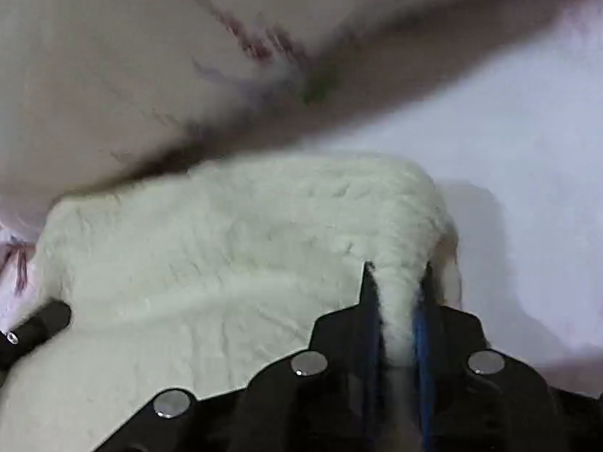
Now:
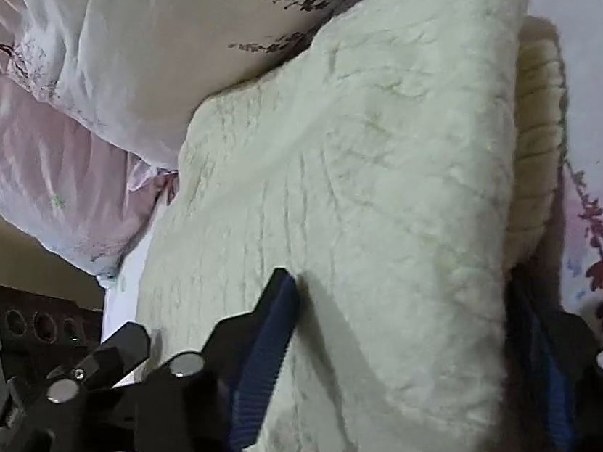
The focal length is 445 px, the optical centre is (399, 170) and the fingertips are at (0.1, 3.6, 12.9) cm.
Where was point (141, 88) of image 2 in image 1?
[5, 167]
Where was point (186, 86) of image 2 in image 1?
[50, 177]
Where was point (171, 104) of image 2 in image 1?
[32, 189]
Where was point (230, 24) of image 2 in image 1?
[104, 130]
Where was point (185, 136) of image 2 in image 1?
[43, 223]
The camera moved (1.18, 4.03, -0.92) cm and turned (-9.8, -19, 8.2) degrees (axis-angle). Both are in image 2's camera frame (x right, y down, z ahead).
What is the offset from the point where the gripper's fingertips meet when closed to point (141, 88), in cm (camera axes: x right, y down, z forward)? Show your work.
In image 1: (5, 167)
Lens distortion: too large to triangulate
Depth ≈ 24.1 cm
Right of the camera ≈ -16.1 cm
Down from the camera ≈ -5.1 cm
From the fingertips = (right, down, depth) - fingertips = (-16.1, -5.1, 24.1) - (0.1, 3.6, 12.9) = (-16.2, -8.7, 11.2) cm
Between the fingers? no
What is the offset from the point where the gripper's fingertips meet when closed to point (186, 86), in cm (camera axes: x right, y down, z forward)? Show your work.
In image 1: (50, 177)
Lens distortion: too large to triangulate
Depth ≈ 24.9 cm
Right of the camera ≈ -13.1 cm
Down from the camera ≈ -5.2 cm
From the fingertips = (right, down, depth) - fingertips = (-13.1, -5.2, 24.9) - (0.1, 3.6, 12.9) = (-13.2, -8.8, 12.0) cm
Between the fingers? no
